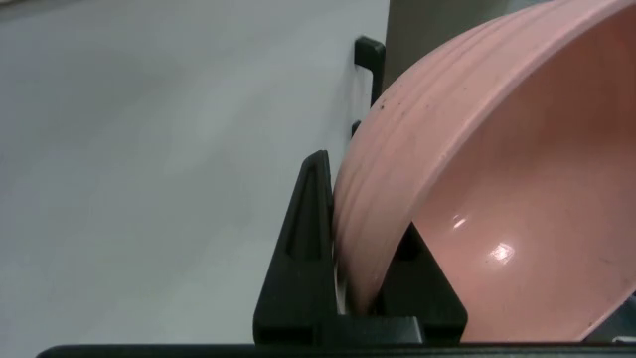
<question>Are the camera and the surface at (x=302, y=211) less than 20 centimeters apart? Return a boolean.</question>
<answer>True</answer>
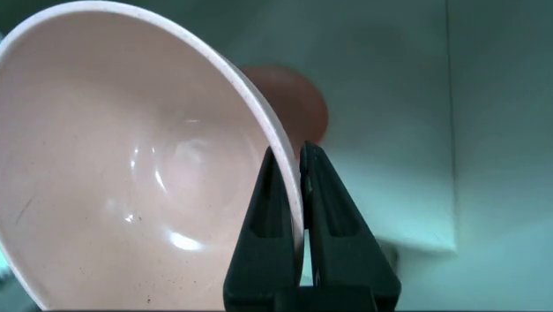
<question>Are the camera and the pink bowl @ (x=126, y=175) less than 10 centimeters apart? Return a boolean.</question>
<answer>False</answer>
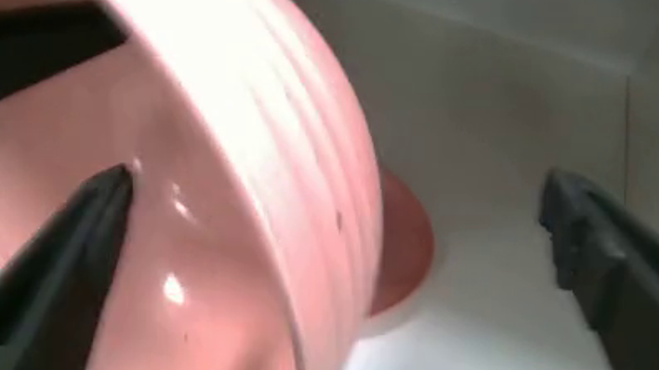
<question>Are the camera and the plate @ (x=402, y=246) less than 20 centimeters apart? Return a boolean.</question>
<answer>False</answer>
